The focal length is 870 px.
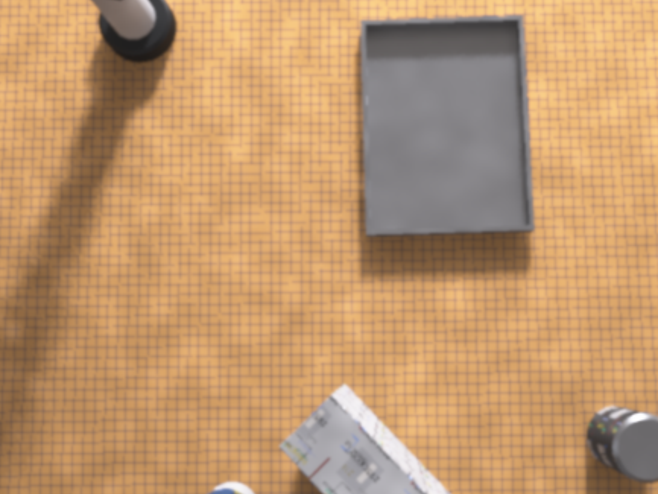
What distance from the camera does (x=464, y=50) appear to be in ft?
3.339

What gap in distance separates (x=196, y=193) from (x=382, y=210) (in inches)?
8.52

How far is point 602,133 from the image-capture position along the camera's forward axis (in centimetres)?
99.9

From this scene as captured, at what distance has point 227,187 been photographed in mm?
1020

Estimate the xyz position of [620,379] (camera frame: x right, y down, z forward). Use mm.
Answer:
(327, 148, 965)

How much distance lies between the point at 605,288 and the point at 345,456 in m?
0.401

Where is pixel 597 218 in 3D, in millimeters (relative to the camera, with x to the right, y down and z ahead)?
(309, -33, 987)

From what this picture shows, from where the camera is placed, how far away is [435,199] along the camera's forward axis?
999 mm

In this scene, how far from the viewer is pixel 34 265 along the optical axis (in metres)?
1.024

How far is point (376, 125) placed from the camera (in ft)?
3.327

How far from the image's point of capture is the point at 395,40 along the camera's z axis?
1.025m

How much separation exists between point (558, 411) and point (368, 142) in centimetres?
37.2

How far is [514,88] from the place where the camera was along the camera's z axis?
39.70 inches
